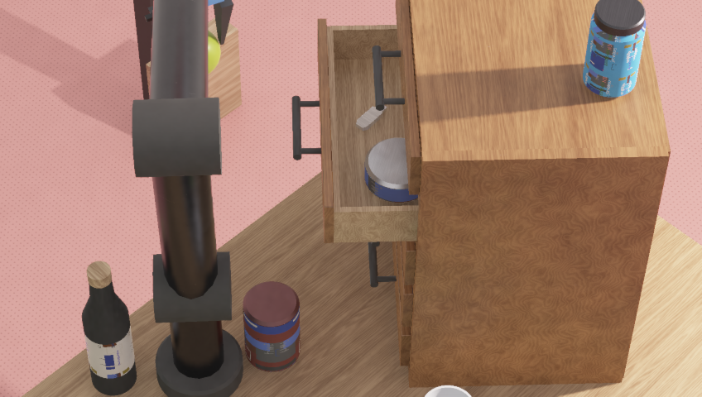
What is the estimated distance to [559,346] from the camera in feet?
8.177

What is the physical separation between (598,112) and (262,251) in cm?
63.2

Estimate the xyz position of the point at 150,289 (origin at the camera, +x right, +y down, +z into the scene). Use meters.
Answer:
(-0.401, 0.183, 3.844)

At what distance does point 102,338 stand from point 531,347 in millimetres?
552

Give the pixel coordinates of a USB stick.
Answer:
[369,118]

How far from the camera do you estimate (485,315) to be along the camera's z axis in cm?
243.5

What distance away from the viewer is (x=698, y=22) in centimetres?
434.8

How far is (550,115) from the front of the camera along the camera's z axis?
2252 millimetres

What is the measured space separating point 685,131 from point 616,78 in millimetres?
1940

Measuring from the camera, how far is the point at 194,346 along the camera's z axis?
246.1 centimetres

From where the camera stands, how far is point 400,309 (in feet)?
8.297

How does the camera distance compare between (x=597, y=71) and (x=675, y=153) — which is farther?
(x=675, y=153)

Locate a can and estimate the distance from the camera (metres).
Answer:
[271, 326], 2.484 metres

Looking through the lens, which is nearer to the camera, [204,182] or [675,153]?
[204,182]

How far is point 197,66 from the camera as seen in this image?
2.219m

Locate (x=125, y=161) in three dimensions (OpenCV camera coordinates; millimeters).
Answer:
(-476, -78, 4062)

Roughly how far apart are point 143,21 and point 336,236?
1648 mm

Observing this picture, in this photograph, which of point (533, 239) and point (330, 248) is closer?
point (533, 239)

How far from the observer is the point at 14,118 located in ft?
13.575
